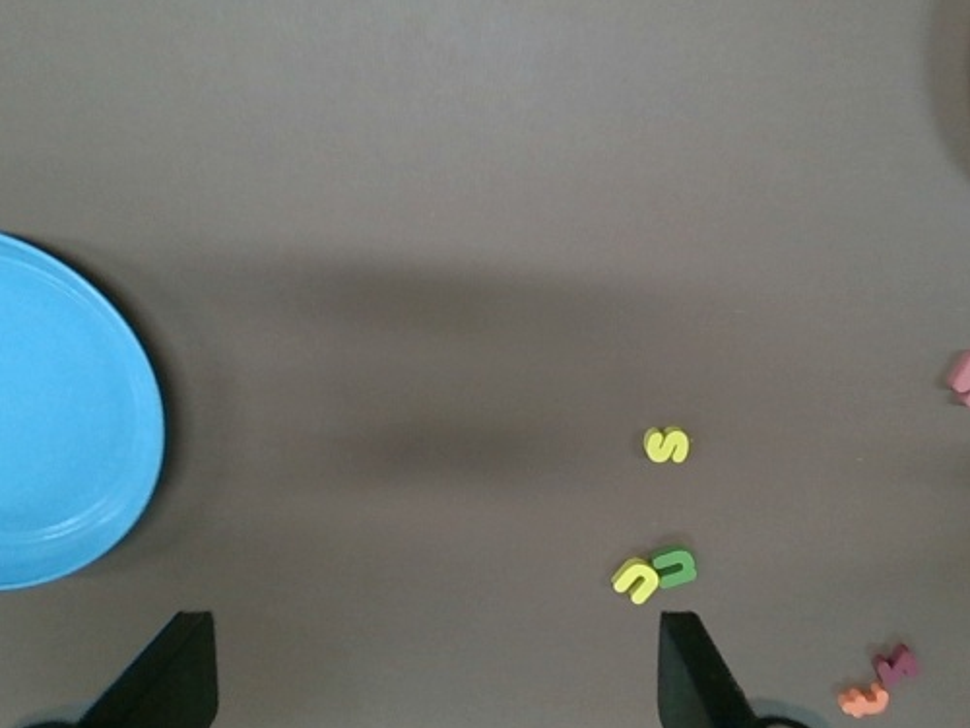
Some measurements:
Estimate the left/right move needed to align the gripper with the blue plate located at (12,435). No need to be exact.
10 in to the left.

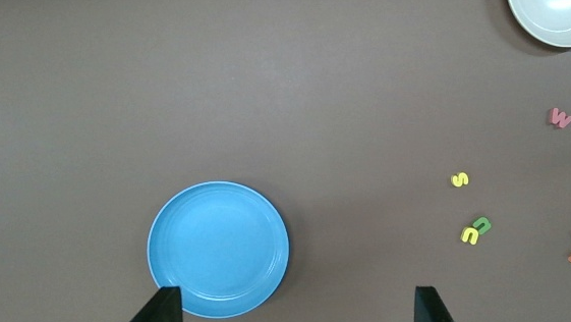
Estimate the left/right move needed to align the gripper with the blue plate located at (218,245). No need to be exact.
6 in to the left.

